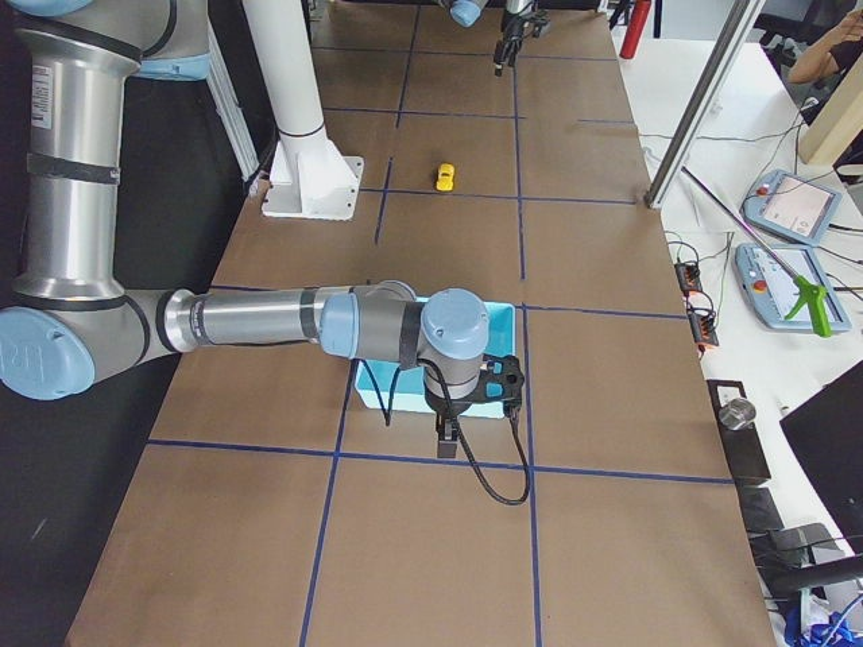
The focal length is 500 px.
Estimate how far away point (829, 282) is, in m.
1.382
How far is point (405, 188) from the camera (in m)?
1.493
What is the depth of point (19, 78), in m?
0.731
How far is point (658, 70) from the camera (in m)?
2.061
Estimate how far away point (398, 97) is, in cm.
177.1
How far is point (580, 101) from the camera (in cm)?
176.5
